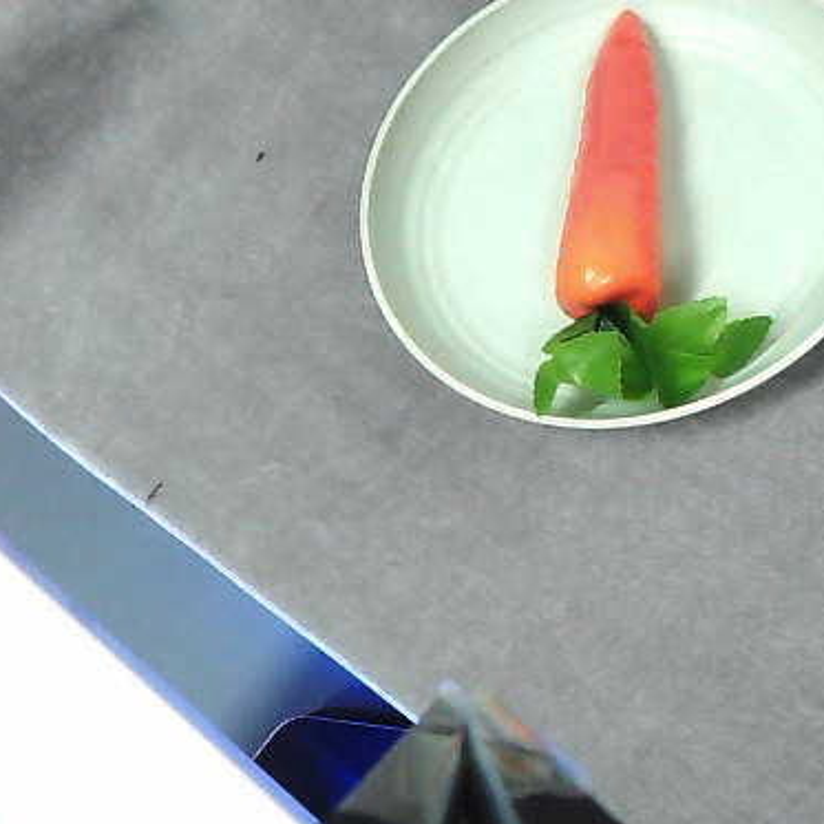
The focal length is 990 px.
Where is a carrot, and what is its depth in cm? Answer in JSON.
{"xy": [610, 248], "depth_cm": 34.7}
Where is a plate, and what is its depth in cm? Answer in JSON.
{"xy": [783, 111], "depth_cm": 38.3}
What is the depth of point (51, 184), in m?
0.472
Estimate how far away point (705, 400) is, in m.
0.336
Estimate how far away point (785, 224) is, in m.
0.373
